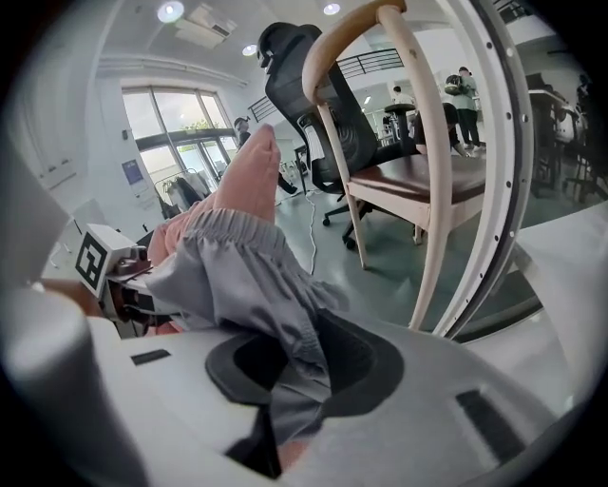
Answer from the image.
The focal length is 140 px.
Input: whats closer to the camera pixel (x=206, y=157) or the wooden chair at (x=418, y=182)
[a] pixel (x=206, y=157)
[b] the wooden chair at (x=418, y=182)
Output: b
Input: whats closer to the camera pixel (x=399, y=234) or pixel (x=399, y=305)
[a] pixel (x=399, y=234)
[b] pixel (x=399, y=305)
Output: b
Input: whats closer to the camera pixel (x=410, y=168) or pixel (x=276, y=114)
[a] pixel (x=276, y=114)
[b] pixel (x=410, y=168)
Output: b
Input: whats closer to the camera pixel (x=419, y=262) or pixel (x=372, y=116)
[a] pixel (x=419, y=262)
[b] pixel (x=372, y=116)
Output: a
